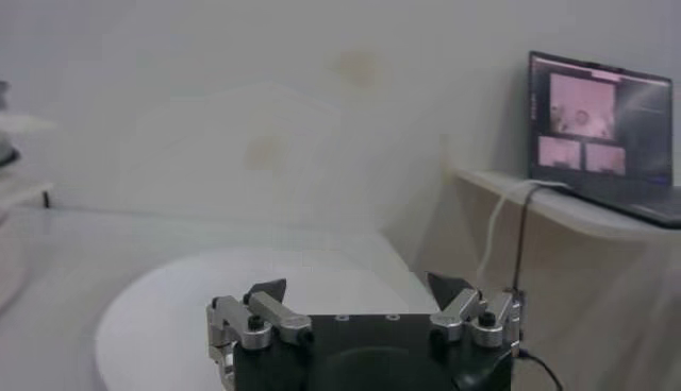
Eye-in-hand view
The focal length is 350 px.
Let me know the depth of pixel x=378, y=342. Report lengths in cm. No need to be exact. -> Around 14 centimetres.
Is it the case that pixel x=401, y=196 is closer to the camera than pixel x=42, y=366? -> No.
Which is nearer to us in this shot, pixel x=468, y=36 or pixel x=587, y=261? -> Pixel x=468, y=36.
What's the camera depth reading for pixel x=620, y=49 in cm? No need to be exact. -> Around 75 centimetres.
